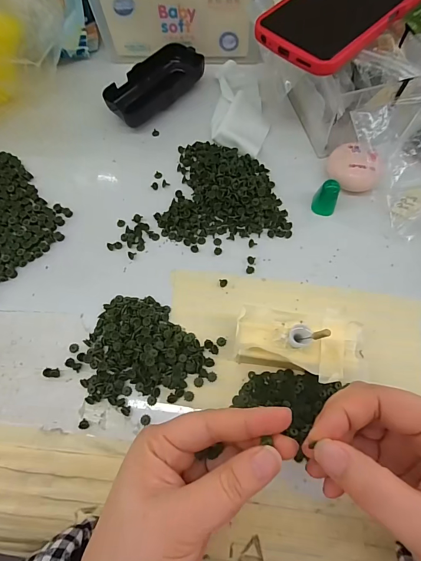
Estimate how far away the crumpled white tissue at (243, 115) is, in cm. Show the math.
Edges: (251, 70), (241, 153)
Physical size ≈ 8.7 cm
Size in the image = sqrt((251 - 241)^2 + (153 - 70)^2) = 84 px
Focal length ≈ 330 px
Distance = focal length * physical size / size in the image = 330 * 8.7 / 84 = 34.2 cm
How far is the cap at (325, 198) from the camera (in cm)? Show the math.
Edges: (330, 179), (320, 216)
Physical size ≈ 3.3 cm
Size in the image = sqrt((330 - 320)^2 + (216 - 179)^2) = 38 px
Distance = focal length * physical size / size in the image = 330 * 3.3 / 38 = 28.7 cm
